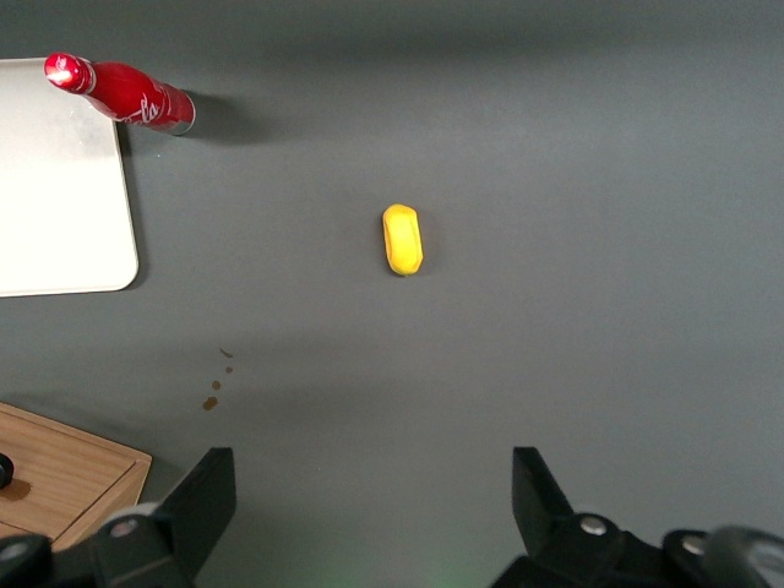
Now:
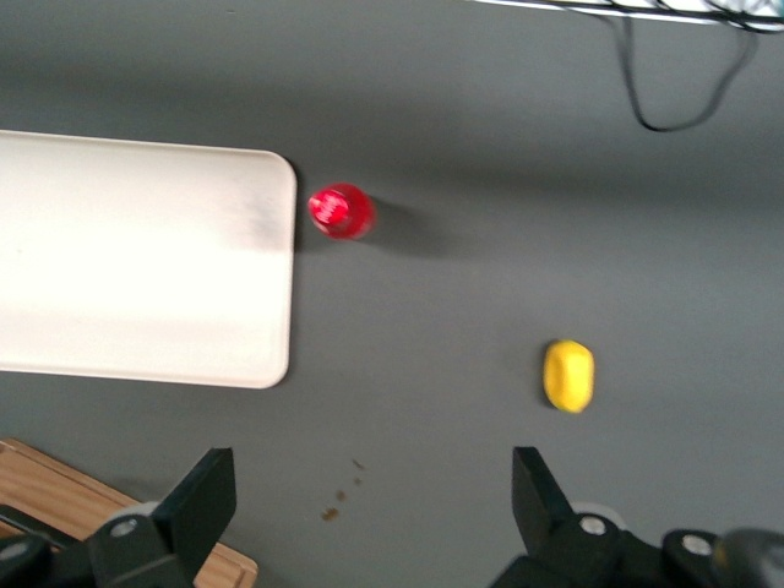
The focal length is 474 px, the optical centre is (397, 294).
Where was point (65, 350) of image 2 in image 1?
out of view
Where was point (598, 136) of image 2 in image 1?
out of view
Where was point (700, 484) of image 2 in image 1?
[554, 333]
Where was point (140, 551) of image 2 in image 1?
on the gripper
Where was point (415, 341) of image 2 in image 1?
[255, 227]
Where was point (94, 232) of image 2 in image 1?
out of view
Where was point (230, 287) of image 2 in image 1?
[72, 198]
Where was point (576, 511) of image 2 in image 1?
on the gripper
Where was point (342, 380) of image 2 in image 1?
[194, 274]
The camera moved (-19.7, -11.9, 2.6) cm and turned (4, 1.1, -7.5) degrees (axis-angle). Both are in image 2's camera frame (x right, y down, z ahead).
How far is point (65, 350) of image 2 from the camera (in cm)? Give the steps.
Same point in image 1: out of view, so can't triangulate
Depth ~ 54.3 cm
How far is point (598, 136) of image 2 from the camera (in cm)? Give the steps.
Same point in image 1: out of view, so can't triangulate
Depth ~ 52.8 cm
